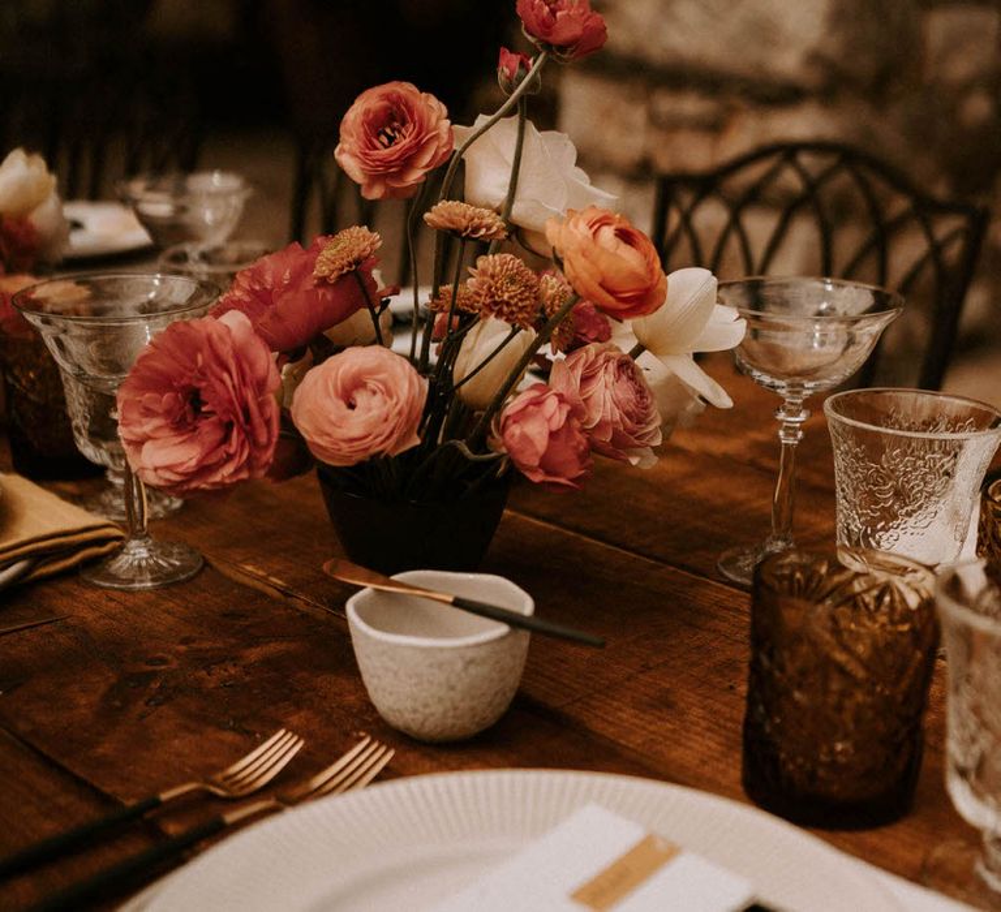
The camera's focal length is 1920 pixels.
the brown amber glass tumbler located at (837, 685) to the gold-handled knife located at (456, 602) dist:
16.4 cm
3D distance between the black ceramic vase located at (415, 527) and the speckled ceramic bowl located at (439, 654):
14.2 cm
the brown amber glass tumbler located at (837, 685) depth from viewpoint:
73.2 cm
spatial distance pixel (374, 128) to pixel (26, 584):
29.2 cm
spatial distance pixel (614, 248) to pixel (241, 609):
26.9 cm
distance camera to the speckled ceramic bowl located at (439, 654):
77.4 cm
